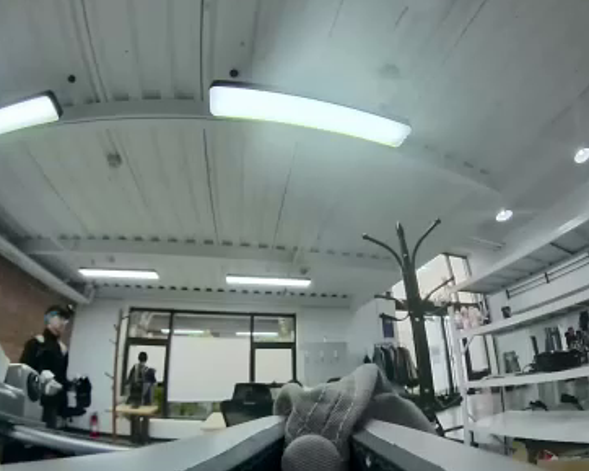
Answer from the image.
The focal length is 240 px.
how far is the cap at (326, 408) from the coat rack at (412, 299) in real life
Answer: 0.80 m
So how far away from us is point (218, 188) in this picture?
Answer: 2.31 m
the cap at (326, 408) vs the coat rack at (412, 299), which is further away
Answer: the coat rack
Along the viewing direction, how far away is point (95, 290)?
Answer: 3.91 m
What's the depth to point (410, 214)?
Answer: 2.60 m
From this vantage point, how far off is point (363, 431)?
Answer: 0.07 m
